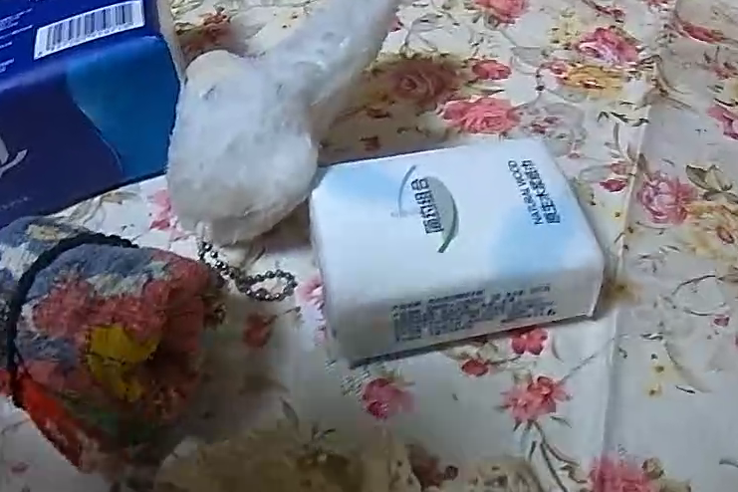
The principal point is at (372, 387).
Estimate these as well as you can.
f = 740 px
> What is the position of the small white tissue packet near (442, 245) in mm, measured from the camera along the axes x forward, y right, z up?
(187, 16, 27)
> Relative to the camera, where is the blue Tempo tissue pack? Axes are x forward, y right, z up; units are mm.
(214, -111, 83)
